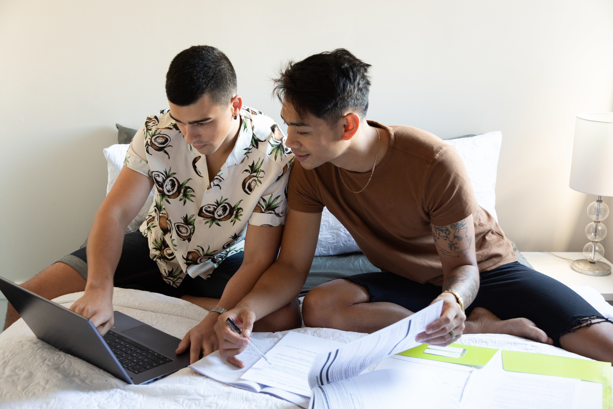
The distance from the camera to the gray pillow seen at column 354, row 266 minus the distance to the laptop keyboard seen at column 133, row 354 comes out to seventy-one centimetres.
From the lens, the point at column 276, row 217 is about one hundred seventy-four centimetres away.
Of the white pillow seen at column 479, row 176 and the printed document seen at column 371, row 347, the lower depth value goes to the printed document.
The depth of the point at column 399, row 98 exceeds that of the point at column 134, row 331 by ninety-four centimetres.
The estimated depth of the green paper seen at column 466, row 358 from the camera is one hundred thirty-six centimetres.
The depth at the point at column 322, row 109 is one hundred fifty-five centimetres.
Between the point at column 322, row 109 and the printed document seen at column 371, row 347, the distance is fifty-eight centimetres.
